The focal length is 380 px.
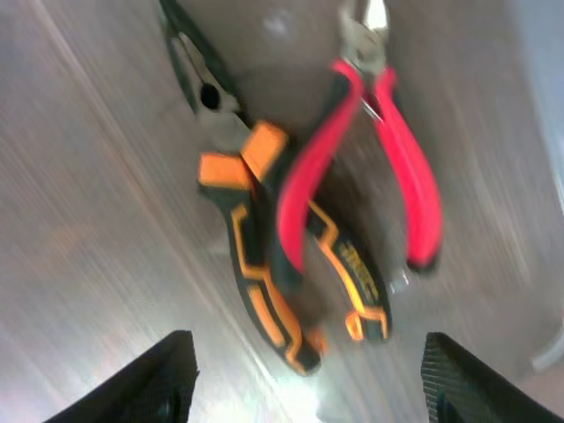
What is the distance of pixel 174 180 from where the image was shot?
0.169 metres

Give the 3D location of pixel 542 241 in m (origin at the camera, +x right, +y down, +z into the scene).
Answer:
(0.124, 0.014, 0.174)

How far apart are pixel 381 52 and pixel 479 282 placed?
0.118 metres

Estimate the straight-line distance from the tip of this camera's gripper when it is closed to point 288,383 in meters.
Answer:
0.115

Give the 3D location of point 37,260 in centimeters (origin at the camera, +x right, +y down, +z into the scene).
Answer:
(-11.2, 2.2, 18.1)

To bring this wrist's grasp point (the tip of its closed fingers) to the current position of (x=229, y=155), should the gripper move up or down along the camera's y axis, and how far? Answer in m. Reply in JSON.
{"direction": "up", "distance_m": 0.056}

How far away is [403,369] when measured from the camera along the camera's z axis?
0.193 meters

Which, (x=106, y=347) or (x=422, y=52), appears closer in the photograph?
(x=422, y=52)

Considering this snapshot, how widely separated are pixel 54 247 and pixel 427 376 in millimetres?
166

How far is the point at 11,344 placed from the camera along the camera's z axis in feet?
0.635

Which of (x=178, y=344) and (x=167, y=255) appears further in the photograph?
(x=167, y=255)

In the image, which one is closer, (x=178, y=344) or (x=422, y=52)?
(x=178, y=344)

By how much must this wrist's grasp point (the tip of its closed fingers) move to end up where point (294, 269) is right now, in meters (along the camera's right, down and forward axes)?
(-0.001, -0.013, 0.047)

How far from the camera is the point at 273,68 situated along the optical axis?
154mm

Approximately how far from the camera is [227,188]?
147 mm

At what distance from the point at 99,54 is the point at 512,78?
0.172m

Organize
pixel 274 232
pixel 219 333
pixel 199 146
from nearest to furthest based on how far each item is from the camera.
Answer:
1. pixel 274 232
2. pixel 199 146
3. pixel 219 333

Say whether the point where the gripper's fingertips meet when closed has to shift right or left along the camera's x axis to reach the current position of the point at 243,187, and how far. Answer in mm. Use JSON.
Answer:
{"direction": "left", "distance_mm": 20}

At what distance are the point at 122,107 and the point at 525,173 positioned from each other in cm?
17.9

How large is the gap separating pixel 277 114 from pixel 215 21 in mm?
43

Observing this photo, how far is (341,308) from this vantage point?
18.3cm

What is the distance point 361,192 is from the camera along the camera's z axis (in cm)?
16.8

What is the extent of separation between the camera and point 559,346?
0.188 metres

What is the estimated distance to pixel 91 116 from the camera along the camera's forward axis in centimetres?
16.2

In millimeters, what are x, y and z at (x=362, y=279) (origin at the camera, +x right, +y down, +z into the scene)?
(33, 28, 155)

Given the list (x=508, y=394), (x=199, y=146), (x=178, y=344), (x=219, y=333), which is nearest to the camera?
(x=508, y=394)

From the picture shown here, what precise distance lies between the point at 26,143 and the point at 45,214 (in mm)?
31
